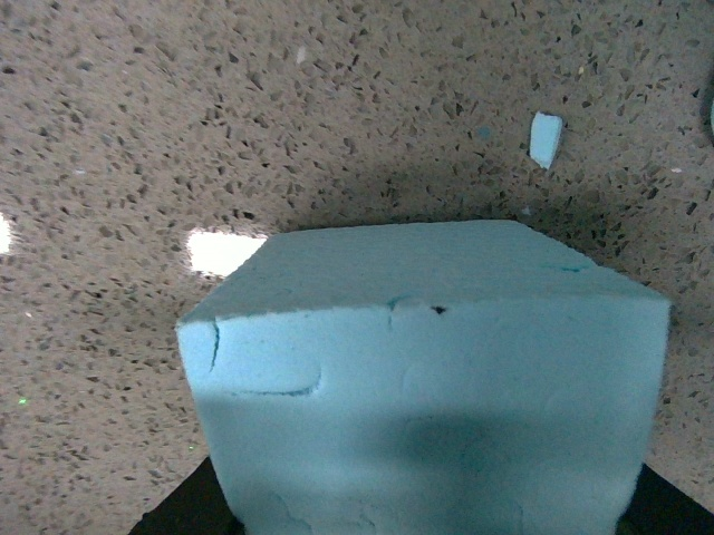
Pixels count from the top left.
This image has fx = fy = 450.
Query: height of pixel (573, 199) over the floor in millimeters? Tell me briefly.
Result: It's 0 mm up.
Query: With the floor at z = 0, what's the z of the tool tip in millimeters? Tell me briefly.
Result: I'd estimate 15 mm.
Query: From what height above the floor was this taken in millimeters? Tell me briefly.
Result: The camera is at 106 mm.
